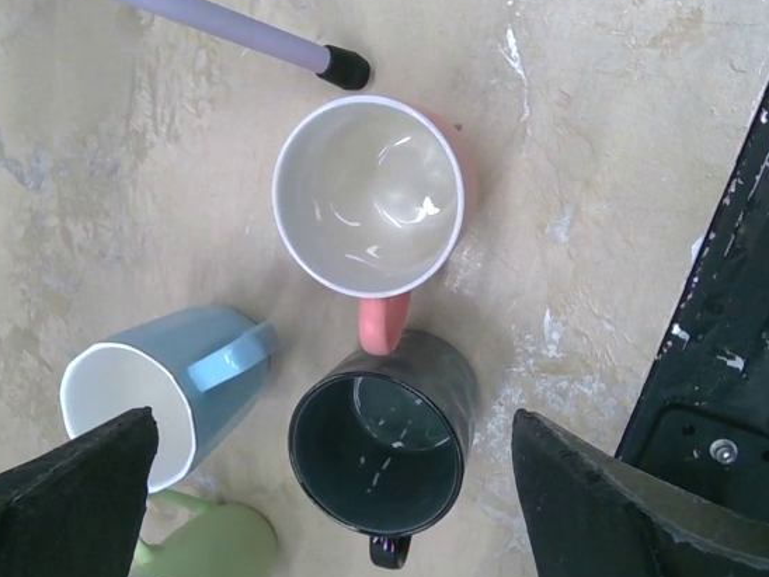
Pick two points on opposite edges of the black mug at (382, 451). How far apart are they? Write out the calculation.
Real span ~ 11.0 cm
Edge pixels: (323, 510), (469, 367)
Apparent span = sqrt((469 - 323)**2 + (510 - 367)**2) = 204 px
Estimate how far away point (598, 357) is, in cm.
33.5
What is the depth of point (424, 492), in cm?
32.2
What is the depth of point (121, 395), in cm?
32.9
